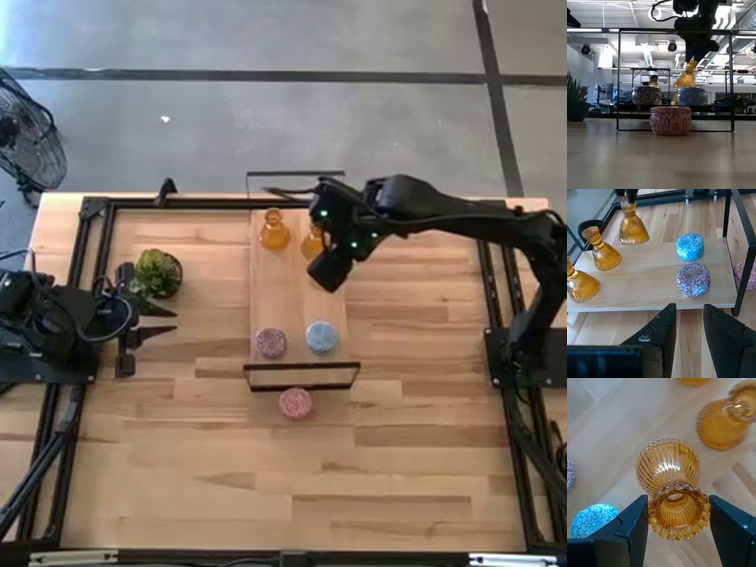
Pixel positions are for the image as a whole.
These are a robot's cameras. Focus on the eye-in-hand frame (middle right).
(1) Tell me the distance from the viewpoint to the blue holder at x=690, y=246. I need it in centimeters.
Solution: 35.9 cm.
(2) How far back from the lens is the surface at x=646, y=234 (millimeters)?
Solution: 373 mm.
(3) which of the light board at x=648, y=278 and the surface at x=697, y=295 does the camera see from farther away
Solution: The light board at x=648, y=278.
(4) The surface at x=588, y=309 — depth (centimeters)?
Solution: 36.4 cm.
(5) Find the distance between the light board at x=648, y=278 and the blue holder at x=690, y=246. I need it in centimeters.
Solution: 11.6 cm.
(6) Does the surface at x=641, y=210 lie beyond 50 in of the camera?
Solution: No.
